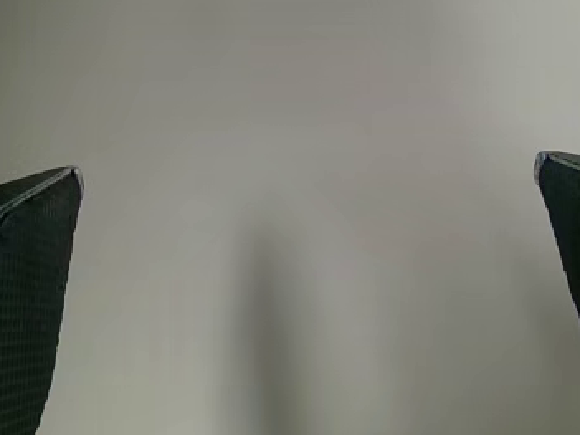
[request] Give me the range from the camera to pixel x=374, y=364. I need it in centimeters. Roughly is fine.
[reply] 19
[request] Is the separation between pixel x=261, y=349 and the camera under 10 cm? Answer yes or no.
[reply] No.
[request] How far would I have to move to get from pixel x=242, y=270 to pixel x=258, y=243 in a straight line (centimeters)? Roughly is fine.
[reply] 1
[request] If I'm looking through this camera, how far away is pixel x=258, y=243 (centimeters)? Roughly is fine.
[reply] 19
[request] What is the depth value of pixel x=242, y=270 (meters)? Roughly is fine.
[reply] 0.19
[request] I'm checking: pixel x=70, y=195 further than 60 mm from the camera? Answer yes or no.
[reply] Yes.
